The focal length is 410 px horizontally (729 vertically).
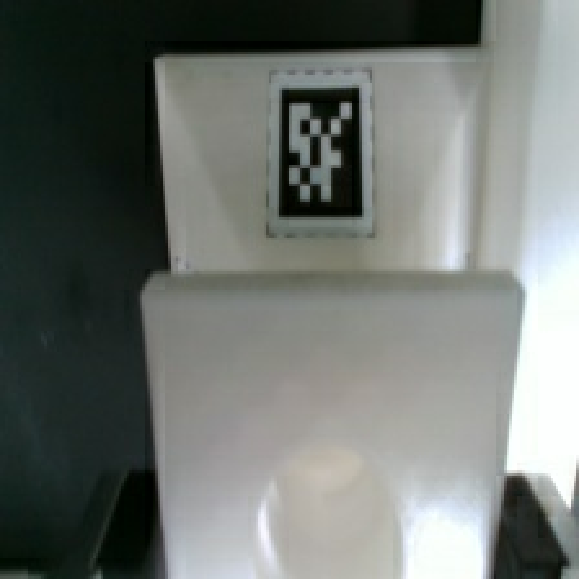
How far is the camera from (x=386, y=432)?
6.9 centimetres

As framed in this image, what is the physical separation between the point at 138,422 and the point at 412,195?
0.317ft

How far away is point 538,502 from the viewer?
74 mm

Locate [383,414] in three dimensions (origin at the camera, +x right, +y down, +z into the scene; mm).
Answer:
(15, 12, 68)

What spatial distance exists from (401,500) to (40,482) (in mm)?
128

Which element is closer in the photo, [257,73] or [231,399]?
[231,399]

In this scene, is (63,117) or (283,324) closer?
(283,324)

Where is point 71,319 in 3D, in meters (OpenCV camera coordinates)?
(-0.069, 0.006, 0.128)

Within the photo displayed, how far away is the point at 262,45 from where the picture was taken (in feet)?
0.348

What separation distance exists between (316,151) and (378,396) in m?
0.036

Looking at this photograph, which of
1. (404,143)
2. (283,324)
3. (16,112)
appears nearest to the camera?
(283,324)

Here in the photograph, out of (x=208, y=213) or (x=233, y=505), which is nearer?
(x=233, y=505)

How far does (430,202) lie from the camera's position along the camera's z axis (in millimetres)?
91

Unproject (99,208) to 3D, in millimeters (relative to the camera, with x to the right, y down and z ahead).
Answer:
(-57, -13, 121)

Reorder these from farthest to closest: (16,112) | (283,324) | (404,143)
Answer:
(16,112) → (404,143) → (283,324)

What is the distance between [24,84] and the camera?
11.4 cm

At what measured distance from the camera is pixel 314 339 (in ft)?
0.216

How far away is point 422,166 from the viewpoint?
0.091m

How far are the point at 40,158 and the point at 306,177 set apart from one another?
0.267ft

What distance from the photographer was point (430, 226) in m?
0.092

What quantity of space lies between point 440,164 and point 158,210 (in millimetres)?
78

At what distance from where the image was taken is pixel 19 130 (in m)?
0.117
